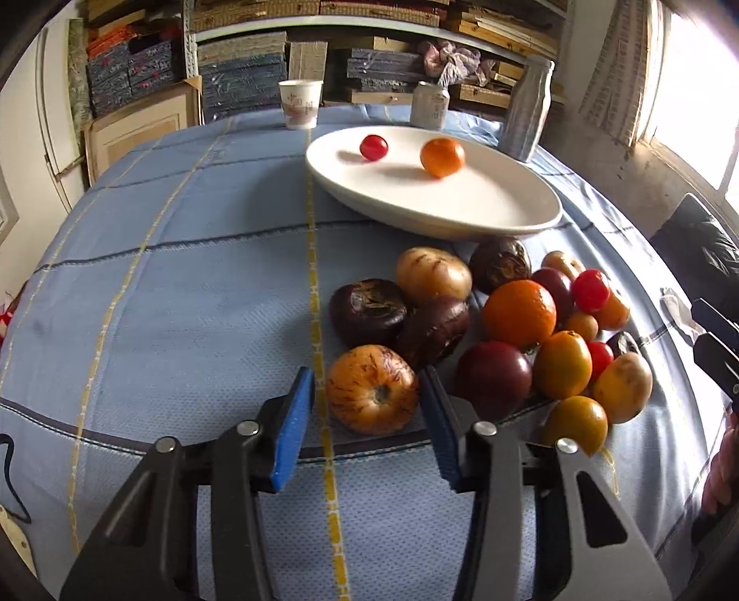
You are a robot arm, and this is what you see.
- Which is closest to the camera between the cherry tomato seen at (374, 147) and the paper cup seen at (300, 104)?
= cherry tomato
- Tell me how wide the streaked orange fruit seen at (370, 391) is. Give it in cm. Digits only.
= 3.8
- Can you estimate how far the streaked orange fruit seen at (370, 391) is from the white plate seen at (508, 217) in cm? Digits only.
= 22.2
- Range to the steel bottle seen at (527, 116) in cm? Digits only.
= 34.6
